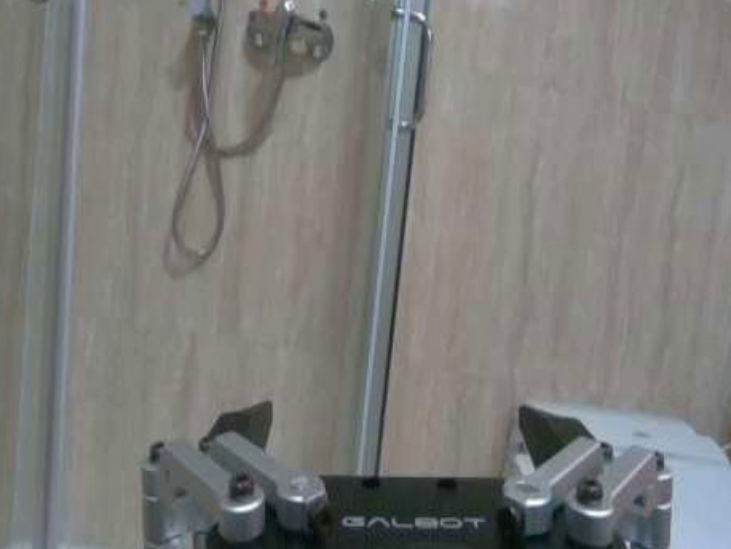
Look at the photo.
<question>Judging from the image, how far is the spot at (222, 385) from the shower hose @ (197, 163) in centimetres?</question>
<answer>roughly 43 cm</answer>
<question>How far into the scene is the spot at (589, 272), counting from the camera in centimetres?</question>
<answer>roughly 142 cm</answer>
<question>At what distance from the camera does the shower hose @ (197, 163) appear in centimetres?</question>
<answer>roughly 130 cm</answer>
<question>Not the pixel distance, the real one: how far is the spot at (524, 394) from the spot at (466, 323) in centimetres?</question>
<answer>roughly 22 cm</answer>
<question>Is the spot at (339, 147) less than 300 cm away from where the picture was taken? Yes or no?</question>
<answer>yes</answer>
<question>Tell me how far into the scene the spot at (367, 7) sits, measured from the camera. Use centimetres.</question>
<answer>roughly 132 cm</answer>
